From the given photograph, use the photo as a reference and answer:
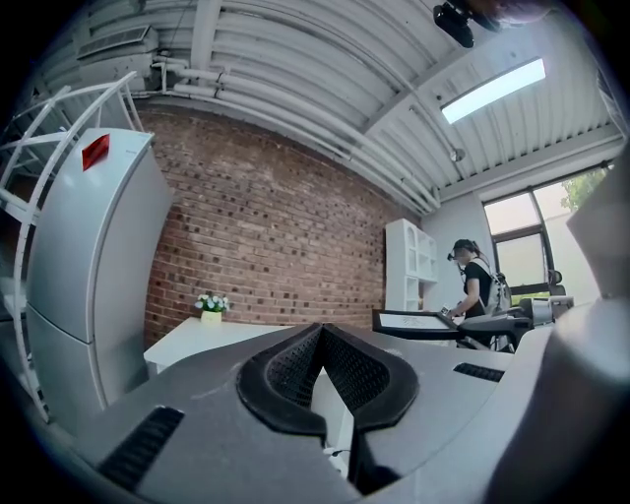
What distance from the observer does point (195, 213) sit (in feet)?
2.895

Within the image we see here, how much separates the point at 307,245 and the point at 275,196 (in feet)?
1.682

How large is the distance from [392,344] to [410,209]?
2983 millimetres

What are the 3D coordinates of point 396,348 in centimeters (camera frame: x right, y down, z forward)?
(4.2, 5.3, 6.6)

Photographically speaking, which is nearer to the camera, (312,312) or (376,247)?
(312,312)

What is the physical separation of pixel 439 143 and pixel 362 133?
1121mm

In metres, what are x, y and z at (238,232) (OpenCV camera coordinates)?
(-0.591, -0.135, 1.026)

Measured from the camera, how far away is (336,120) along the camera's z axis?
1.130m

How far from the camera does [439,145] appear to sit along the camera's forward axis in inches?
56.29

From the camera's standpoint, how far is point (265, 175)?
119.0cm

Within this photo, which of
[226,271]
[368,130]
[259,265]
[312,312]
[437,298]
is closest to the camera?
[226,271]

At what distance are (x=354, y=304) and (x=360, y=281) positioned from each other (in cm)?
25.5

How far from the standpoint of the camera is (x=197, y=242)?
2.853ft

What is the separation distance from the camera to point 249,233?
3.497ft

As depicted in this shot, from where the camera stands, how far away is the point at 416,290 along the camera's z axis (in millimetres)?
1523

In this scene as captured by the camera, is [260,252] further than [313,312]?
No

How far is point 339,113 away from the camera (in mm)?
1340

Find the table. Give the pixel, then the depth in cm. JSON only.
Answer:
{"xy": [192, 340], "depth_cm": 49.0}
